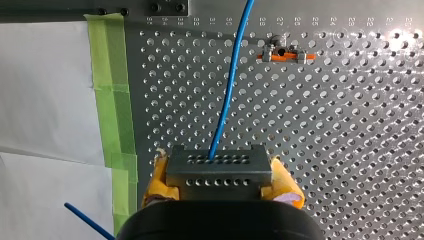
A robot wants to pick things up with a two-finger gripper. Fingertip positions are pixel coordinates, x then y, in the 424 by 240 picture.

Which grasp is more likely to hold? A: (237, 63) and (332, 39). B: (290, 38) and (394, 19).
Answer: A

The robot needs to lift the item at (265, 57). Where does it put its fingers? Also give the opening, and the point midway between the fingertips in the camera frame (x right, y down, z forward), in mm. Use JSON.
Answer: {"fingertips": [[281, 72], [285, 30]], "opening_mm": 32, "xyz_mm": [55, -60, 237]}

